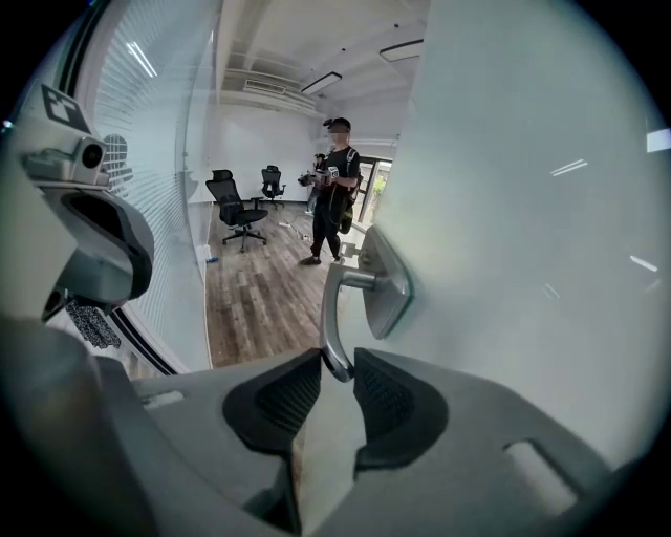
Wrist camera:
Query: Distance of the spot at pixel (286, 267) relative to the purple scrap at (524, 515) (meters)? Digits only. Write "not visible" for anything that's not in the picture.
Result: not visible
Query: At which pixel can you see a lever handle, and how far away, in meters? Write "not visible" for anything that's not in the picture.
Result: (331, 299), 0.12 m
